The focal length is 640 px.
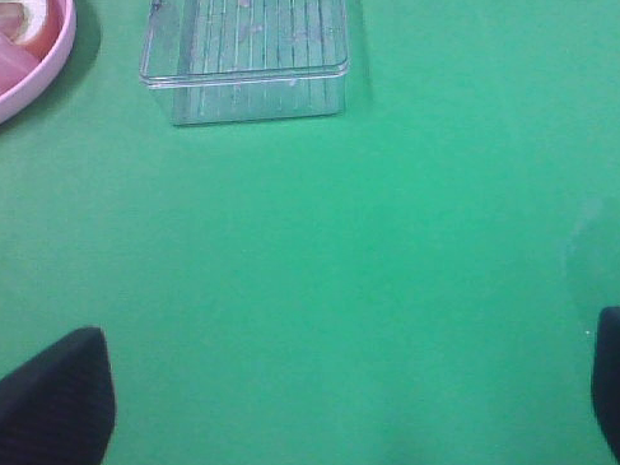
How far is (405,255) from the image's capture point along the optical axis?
37.5cm

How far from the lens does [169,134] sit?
43.2 centimetres

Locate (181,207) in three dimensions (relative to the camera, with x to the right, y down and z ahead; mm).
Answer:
(-80, -16, 401)

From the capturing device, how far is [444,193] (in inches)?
15.57

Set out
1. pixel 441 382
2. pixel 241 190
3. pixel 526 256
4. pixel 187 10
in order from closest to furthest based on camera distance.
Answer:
pixel 441 382, pixel 526 256, pixel 241 190, pixel 187 10

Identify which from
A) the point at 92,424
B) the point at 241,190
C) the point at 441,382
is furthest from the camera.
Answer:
the point at 241,190

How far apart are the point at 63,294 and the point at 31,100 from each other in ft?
0.494

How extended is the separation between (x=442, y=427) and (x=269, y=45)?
295 mm

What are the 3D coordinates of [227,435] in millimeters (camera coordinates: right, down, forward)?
(-41, 101, 330)

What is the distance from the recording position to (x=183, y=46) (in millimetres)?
473

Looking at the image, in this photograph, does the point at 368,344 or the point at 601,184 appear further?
the point at 601,184

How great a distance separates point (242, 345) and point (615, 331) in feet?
0.862

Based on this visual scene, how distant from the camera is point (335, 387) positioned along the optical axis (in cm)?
33.8

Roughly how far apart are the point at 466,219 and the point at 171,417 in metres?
0.200

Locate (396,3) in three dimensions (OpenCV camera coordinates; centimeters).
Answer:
(6.8, -18.0, 48.9)

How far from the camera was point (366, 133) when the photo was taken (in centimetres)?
42.4

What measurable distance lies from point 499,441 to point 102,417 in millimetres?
249

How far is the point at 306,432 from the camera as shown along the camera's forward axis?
32.7 centimetres

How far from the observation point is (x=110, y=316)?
1.202 feet

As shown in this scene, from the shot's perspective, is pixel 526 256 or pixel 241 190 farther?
pixel 241 190

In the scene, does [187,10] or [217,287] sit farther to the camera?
[187,10]

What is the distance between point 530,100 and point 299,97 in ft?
0.525

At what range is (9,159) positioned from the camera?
0.427m
